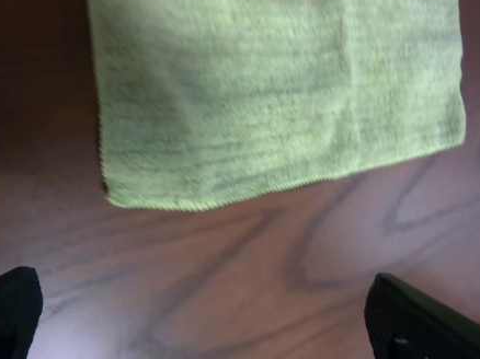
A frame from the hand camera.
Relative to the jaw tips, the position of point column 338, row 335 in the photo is lower.
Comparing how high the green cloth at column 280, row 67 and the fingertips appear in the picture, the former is higher.
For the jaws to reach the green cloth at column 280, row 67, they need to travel 4.4cm to the right, 3.3cm up and 13.0cm forward.
